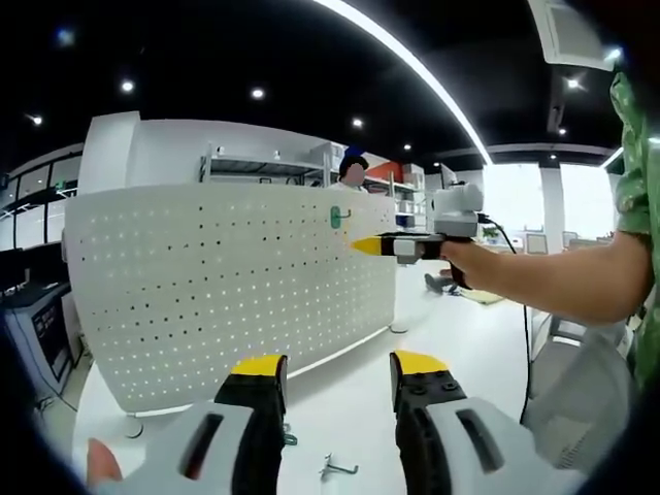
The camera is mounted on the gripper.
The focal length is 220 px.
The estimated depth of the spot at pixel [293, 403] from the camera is 31.0 cm.
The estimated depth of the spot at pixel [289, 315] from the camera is 38.2 cm.
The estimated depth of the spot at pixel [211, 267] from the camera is 28.7 cm.
